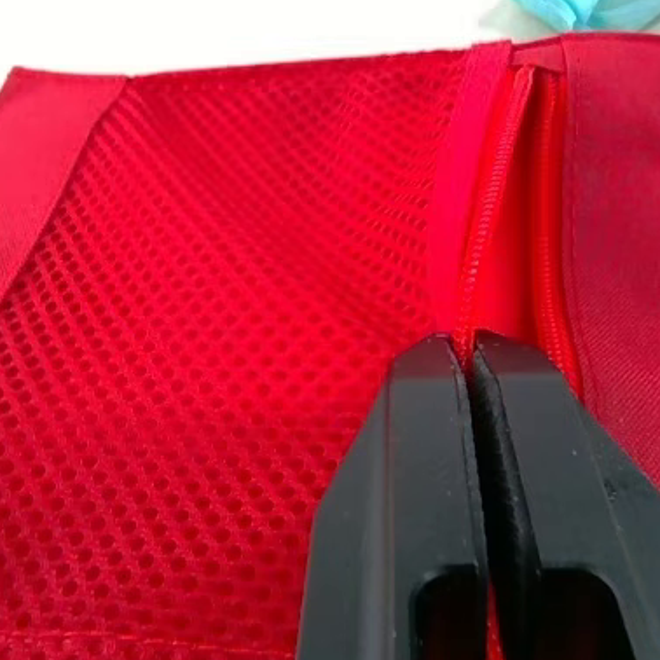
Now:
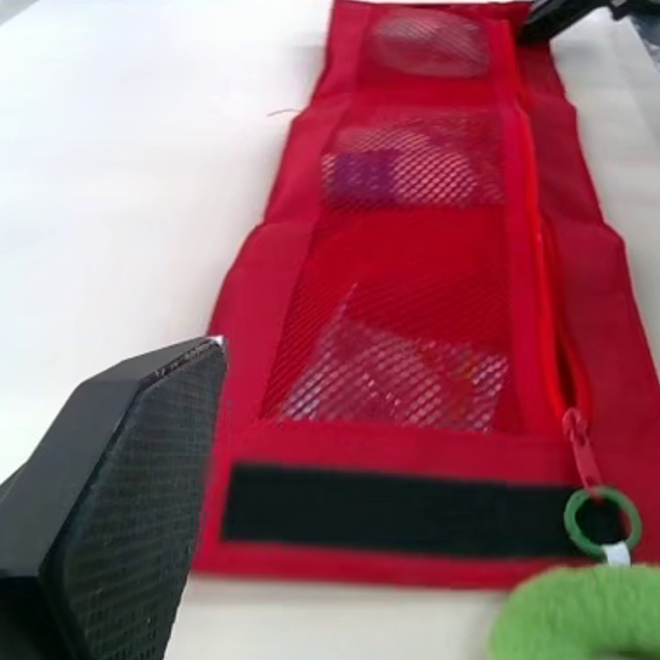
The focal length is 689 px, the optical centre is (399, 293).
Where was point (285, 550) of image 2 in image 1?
out of view
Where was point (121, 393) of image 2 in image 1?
on the gripper
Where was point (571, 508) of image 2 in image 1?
out of view
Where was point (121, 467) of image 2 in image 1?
on the gripper
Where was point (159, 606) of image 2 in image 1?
on the gripper
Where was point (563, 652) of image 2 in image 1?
out of view
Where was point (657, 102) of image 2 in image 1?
out of view
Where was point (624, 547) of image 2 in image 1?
out of view
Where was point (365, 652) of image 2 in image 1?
out of view
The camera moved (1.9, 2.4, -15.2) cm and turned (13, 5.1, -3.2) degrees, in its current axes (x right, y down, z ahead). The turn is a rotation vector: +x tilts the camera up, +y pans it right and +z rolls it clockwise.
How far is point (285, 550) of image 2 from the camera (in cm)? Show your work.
In image 1: out of view, so can't triangulate
Estimated depth ≈ 20.2 cm
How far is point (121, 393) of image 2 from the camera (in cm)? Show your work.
In image 1: it moves with the camera, so can't triangulate
Estimated depth ≈ 7.4 cm
